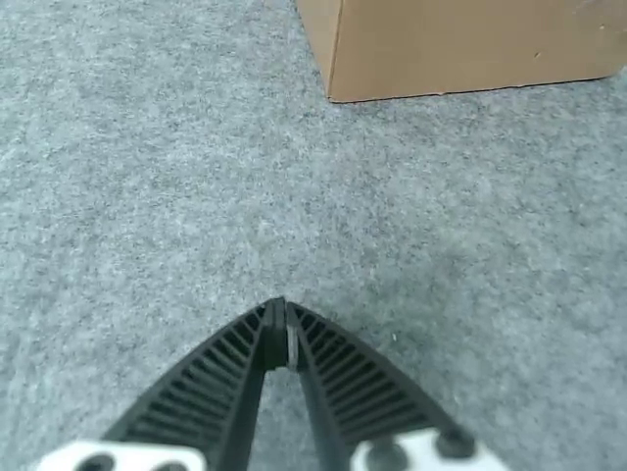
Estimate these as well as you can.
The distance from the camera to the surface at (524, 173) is 9.3 inches.
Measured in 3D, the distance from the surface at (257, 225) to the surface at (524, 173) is 5.7 inches.
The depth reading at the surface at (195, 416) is 3.3 inches.
